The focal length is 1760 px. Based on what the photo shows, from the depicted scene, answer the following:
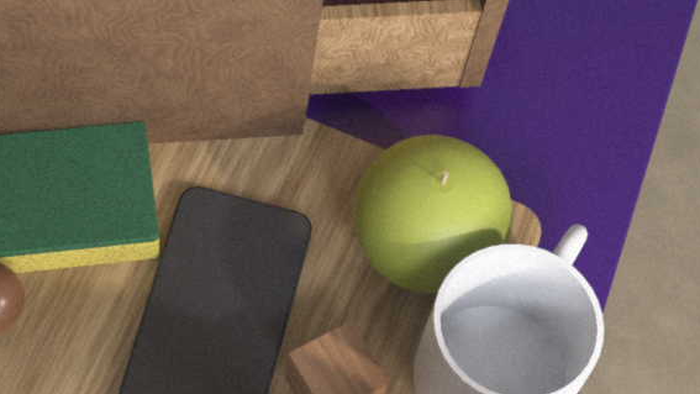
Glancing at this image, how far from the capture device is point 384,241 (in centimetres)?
90.7

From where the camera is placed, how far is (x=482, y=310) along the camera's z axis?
3.129 ft

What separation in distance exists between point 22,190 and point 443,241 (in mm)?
226

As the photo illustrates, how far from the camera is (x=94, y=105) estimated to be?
36.81 inches

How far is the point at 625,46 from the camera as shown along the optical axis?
1039 mm

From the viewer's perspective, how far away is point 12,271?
91.3 centimetres

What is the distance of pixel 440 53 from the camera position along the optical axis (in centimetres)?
96.7

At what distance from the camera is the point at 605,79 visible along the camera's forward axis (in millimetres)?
1028

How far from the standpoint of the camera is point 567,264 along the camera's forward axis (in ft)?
2.91

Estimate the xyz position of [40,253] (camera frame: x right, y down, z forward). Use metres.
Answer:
(-0.164, 0.030, 0.924)

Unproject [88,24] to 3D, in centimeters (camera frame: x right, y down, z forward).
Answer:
(-12.9, -8.5, 85.9)

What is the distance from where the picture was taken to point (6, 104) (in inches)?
36.33

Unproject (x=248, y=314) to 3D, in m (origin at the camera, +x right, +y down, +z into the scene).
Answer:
(-0.054, 0.063, 0.935)
